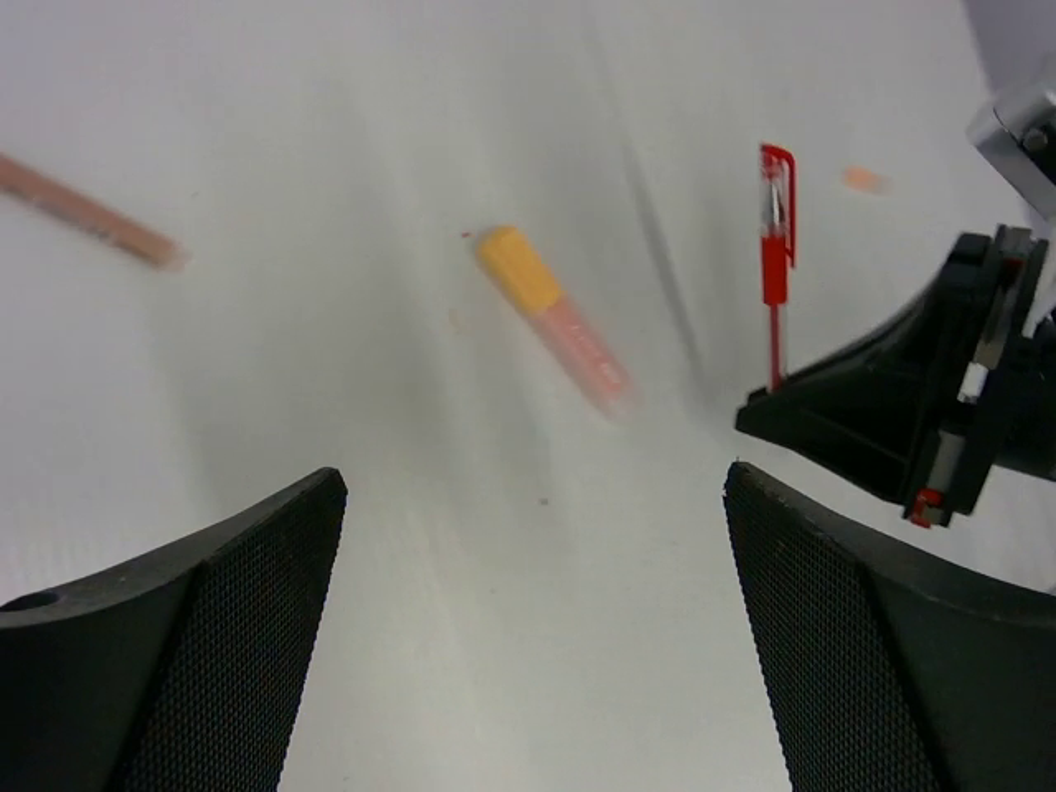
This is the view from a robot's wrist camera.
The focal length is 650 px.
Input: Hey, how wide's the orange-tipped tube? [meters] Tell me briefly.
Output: The width across the orange-tipped tube works out to 0.023 m.
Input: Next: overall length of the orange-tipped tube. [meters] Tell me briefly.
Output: Measured along its longest side, the orange-tipped tube is about 0.113 m.
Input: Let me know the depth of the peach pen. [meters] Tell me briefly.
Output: From the viewpoint of this photo, the peach pen is 0.245 m away.
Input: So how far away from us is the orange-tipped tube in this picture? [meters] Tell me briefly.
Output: The orange-tipped tube has a depth from the camera of 0.324 m.
